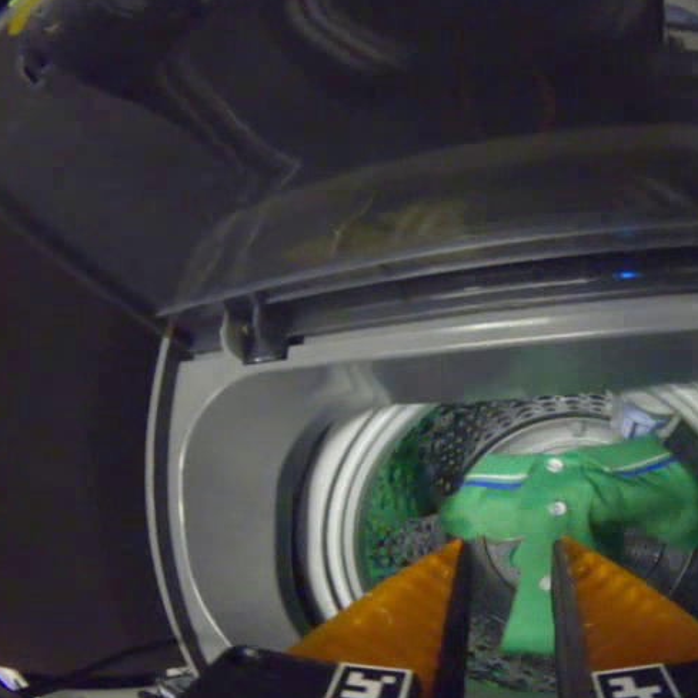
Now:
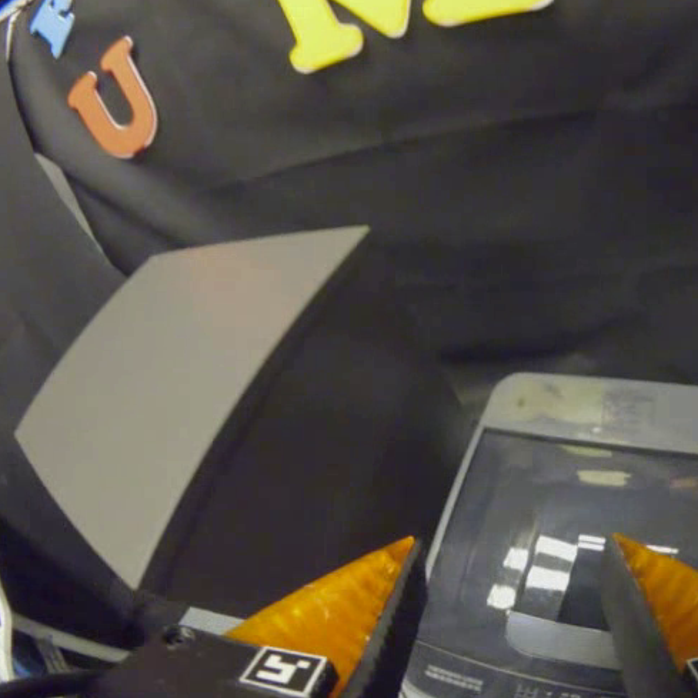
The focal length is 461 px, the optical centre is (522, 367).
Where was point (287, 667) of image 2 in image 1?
on the gripper
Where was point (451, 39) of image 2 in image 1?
out of view
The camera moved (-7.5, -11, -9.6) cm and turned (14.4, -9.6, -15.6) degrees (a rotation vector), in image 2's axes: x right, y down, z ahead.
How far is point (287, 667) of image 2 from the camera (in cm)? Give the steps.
Match in image 1: it moves with the camera, so can't triangulate
Depth by eye ≈ 6.0 cm
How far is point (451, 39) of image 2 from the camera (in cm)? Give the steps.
Match in image 1: out of view, so can't triangulate
Depth by eye ≈ 35.8 cm
